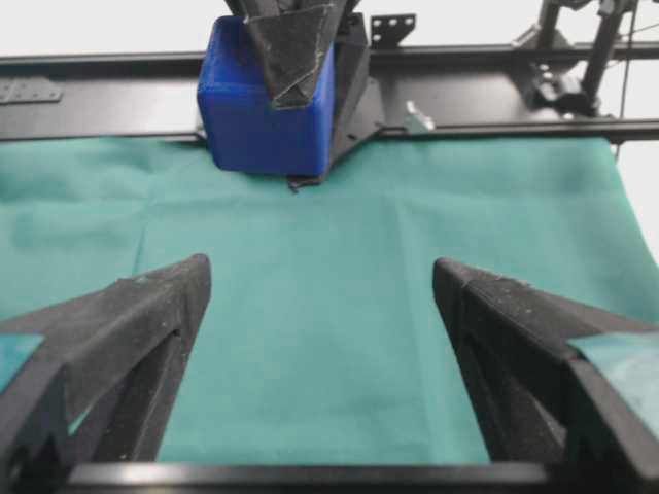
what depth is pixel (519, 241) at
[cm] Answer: 59.9 centimetres
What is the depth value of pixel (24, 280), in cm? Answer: 56.9 centimetres
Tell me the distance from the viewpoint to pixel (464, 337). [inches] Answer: 5.7 inches
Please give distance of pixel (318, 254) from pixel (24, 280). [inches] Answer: 10.2 inches
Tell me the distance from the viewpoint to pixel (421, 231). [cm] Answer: 60.6 centimetres
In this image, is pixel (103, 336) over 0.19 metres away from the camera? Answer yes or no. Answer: no
